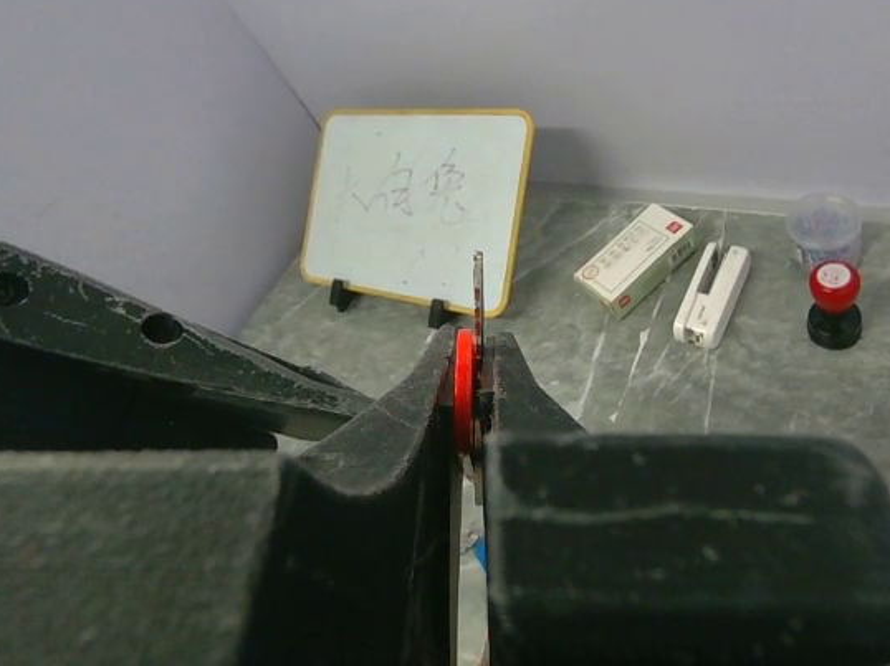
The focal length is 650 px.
Picture the camera frozen in place: which way must the white stapler move to reach the horizontal centre of the image?
left
Considering only width, is the white stapler narrow enough to pass between fingers opened to 0.69 inches? Return a boolean.
False
Is the white box at 622,273 less broad than 1.1 inches? Return a boolean.
False
